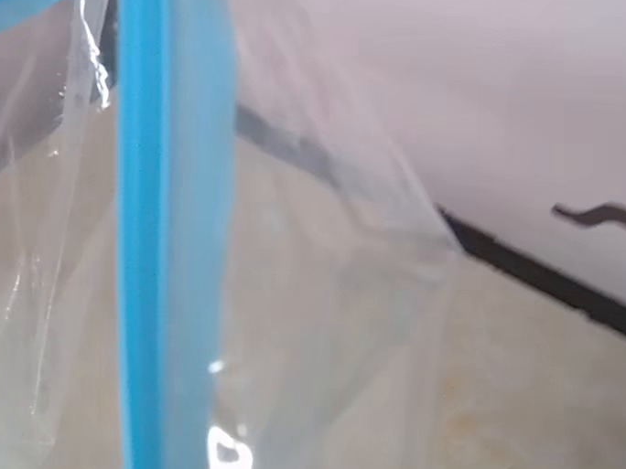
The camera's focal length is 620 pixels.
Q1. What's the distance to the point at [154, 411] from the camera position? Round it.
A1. 3 in

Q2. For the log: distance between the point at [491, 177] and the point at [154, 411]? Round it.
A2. 17 in

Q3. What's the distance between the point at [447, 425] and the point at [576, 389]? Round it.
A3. 3 in

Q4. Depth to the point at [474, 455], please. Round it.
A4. 15 in

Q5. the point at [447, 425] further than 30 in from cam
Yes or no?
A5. No

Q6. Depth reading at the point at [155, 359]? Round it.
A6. 3 in

